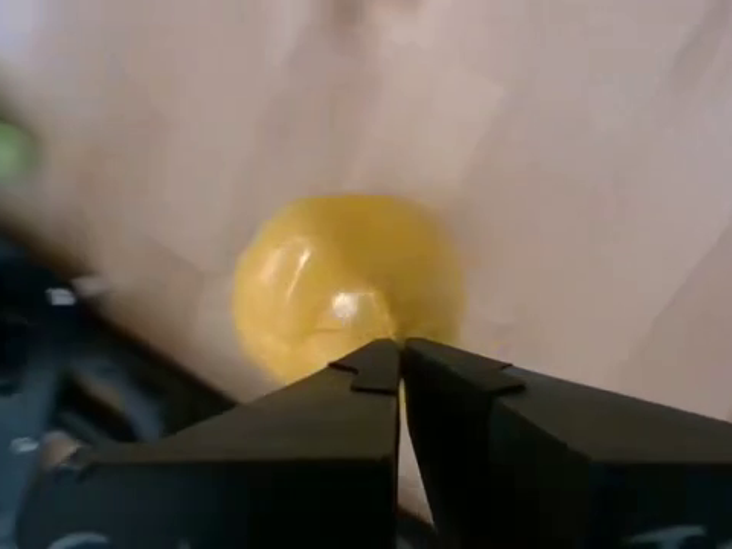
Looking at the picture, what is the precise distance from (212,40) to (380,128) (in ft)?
0.303

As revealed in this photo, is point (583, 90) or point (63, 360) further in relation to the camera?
point (63, 360)

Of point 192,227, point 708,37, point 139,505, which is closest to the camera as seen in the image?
point 139,505

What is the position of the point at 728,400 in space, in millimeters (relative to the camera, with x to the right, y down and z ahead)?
(140, 49, 194)

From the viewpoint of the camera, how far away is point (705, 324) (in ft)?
0.625

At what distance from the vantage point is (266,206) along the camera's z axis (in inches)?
9.34

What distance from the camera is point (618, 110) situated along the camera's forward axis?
0.183m

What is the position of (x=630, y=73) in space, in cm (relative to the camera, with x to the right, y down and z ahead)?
(9.5, -7.2, 18.0)

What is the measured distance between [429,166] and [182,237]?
5.35 inches

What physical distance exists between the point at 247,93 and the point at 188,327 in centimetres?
12.8

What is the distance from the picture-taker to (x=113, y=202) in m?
0.267

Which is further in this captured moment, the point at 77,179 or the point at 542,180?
the point at 77,179

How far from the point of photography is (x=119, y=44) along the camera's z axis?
24.4 centimetres

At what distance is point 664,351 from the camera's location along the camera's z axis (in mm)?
197

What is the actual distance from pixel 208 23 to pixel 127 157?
0.272 ft

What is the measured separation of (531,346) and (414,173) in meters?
0.089

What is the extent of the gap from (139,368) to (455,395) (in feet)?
0.788

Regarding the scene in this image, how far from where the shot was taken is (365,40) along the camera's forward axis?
206mm

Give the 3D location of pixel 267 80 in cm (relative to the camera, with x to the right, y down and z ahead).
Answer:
(-4.5, -8.9, 22.3)

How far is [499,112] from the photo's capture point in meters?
0.196

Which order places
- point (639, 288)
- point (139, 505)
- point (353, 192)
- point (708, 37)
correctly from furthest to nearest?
point (353, 192), point (639, 288), point (708, 37), point (139, 505)

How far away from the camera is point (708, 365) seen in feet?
0.635

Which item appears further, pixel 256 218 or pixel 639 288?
pixel 256 218
